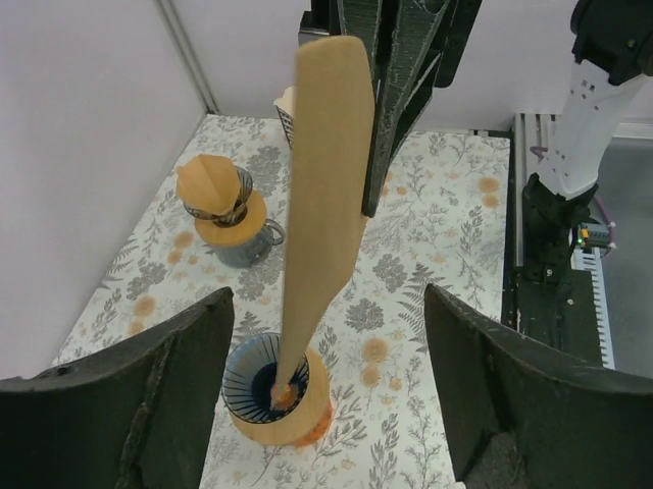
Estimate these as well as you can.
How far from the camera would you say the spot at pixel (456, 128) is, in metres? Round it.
0.89 metres
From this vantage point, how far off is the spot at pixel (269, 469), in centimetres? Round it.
54 centimetres
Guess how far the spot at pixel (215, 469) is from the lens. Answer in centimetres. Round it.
55 centimetres
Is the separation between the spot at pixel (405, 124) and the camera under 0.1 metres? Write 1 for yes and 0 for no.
0
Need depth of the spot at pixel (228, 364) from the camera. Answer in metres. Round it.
0.43 metres
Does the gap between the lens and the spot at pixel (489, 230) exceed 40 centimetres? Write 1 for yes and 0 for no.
1
